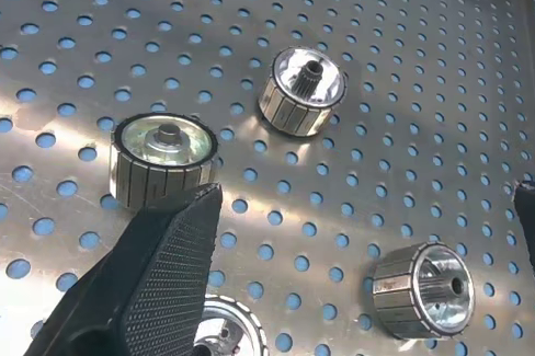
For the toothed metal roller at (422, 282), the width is 46 millimeters.
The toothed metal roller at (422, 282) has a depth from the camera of 192 millimeters.
